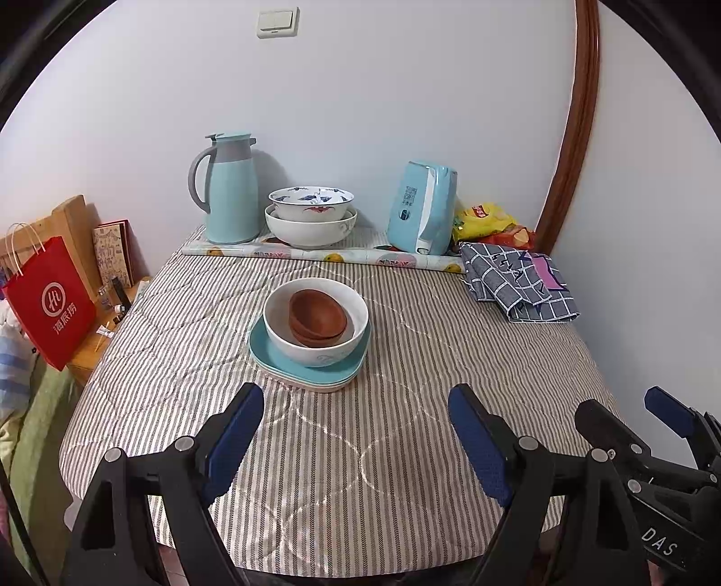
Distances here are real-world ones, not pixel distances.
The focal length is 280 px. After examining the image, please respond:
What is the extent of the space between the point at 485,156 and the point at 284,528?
2.690 feet

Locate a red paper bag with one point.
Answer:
(50, 302)

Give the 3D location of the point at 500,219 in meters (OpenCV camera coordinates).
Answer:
(0.349, -0.226, 0.579)

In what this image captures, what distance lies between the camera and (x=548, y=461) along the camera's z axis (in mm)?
62

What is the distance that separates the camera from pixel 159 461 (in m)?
0.06

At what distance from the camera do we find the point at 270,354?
33.3 cm

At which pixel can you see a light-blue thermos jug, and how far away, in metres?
(228, 189), 0.477 metres

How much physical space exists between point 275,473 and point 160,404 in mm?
169

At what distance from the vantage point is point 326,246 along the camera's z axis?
0.55m

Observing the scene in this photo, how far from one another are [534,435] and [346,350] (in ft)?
0.91

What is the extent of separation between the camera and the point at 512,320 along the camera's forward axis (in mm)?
462

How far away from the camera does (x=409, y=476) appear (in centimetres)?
25.0

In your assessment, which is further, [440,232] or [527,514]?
[440,232]

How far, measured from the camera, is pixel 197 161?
0.41 meters

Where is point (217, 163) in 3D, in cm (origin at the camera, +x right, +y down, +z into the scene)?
(-27.5, -29.8, 44.3)

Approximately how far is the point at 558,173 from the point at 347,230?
2.143 feet

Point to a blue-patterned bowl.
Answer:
(311, 203)

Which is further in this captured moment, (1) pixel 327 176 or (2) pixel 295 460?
(1) pixel 327 176

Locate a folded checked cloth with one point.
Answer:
[518,284]

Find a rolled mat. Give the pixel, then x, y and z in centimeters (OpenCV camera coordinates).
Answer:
[325, 257], at (-6.0, -10.7, 52.3)

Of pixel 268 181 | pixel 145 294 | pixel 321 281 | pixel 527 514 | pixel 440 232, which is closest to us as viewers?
pixel 527 514

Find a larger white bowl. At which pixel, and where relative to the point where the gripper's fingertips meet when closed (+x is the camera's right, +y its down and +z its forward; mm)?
(311, 230), offset (-82, -186, 359)

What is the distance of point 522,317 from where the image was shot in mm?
466
